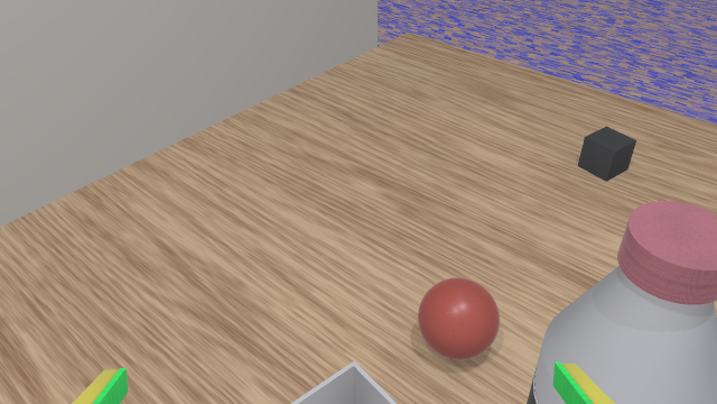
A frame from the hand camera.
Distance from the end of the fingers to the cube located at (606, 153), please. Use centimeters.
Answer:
approx. 41.5 cm
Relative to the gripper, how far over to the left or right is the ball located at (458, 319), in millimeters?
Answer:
right: 66 mm
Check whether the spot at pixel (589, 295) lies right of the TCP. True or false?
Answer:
true
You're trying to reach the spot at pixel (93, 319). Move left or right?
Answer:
left
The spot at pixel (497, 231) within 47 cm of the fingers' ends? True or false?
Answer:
true
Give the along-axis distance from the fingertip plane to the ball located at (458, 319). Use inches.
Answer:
approx. 6.9 in
